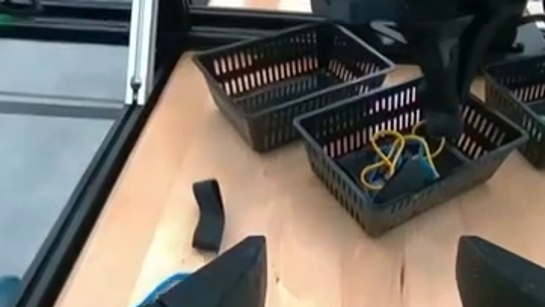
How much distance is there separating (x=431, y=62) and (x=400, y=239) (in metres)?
0.134

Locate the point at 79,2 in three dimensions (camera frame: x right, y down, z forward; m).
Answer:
(-0.231, -0.182, 0.626)

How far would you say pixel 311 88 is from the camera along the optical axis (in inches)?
20.31

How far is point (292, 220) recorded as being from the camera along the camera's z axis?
382 millimetres

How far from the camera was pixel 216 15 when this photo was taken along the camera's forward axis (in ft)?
1.967

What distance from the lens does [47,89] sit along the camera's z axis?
200.5 cm

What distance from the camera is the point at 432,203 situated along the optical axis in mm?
370

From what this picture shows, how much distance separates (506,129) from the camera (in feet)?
1.253

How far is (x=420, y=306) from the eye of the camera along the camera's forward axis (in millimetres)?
320

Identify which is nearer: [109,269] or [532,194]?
[109,269]

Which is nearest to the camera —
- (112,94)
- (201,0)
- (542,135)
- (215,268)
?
(215,268)

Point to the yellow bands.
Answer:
[393, 153]

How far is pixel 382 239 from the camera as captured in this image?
0.364 meters

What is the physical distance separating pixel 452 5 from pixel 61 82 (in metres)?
1.999

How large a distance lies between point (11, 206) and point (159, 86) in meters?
1.221

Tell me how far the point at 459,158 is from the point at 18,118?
1799mm

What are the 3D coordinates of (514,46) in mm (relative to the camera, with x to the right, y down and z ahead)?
(267, -119, 522)

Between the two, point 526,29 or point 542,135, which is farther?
point 526,29
